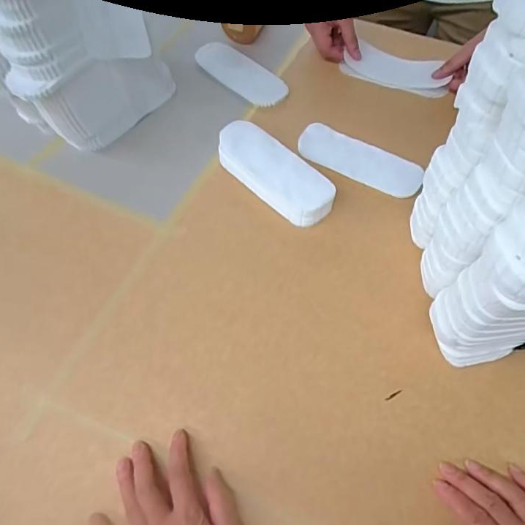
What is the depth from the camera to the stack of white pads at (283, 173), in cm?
60.2
